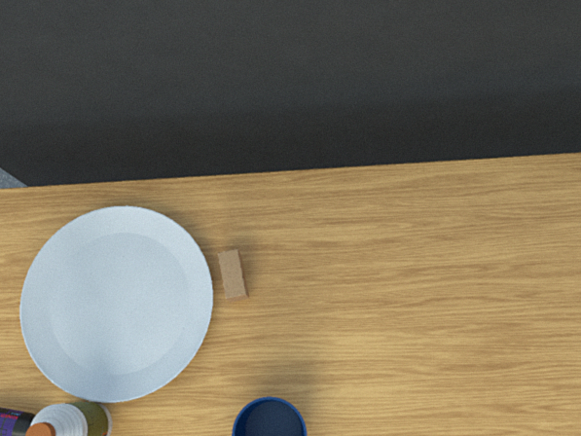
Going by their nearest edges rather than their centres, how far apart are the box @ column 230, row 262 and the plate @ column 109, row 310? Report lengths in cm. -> 2 cm.
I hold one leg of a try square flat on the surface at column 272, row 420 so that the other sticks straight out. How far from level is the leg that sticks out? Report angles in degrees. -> 90°.
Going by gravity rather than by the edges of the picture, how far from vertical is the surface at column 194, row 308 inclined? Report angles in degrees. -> 68°.
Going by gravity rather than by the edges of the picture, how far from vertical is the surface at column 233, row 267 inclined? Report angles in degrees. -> 90°.
